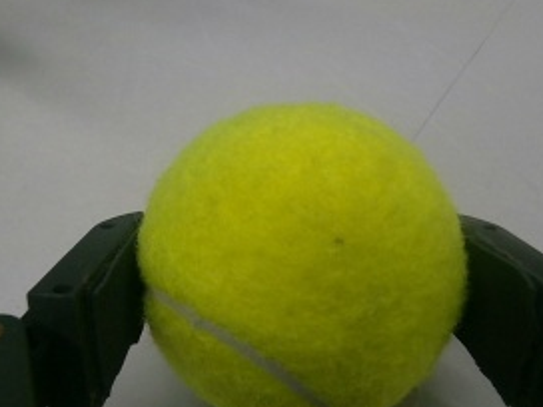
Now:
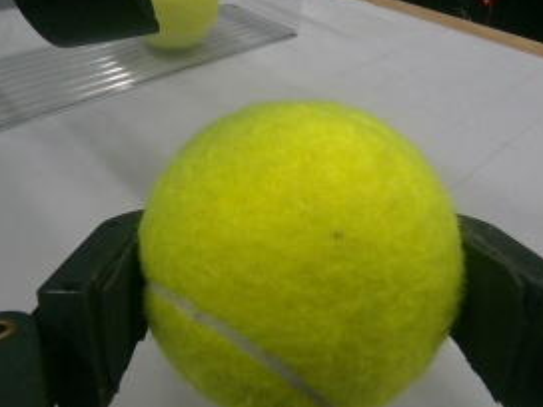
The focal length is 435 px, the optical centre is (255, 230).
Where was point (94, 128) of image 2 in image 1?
out of view
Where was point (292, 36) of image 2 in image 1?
out of view
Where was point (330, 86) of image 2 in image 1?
out of view
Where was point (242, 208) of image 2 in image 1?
moved
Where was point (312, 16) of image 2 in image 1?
out of view
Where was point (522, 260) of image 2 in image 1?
on the gripper
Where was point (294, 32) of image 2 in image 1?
out of view
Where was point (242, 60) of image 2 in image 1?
out of view
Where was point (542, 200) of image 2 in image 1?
out of view
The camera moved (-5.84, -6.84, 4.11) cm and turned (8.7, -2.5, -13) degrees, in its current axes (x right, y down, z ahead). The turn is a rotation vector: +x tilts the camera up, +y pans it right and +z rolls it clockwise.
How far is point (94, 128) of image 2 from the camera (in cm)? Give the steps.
In image 1: out of view, so can't triangulate
Estimated depth ~ 23.9 cm
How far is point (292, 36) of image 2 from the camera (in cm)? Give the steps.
In image 1: out of view, so can't triangulate
Estimated depth ~ 34.9 cm
